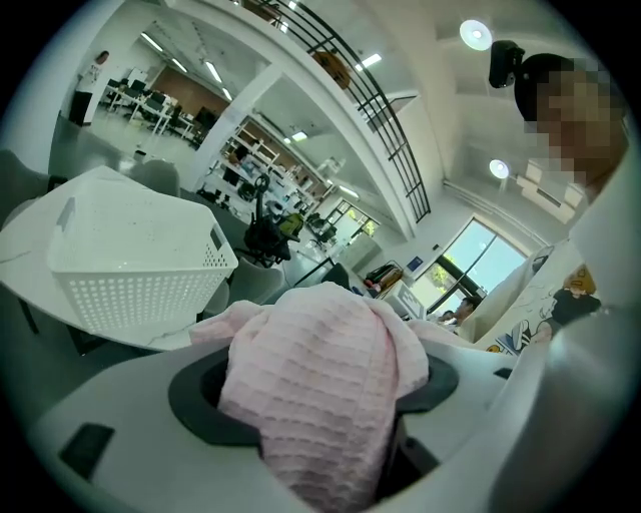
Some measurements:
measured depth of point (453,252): 3.75 m
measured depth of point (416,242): 4.41 m
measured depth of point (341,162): 2.63 m
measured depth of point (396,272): 4.13 m
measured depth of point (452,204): 3.92 m
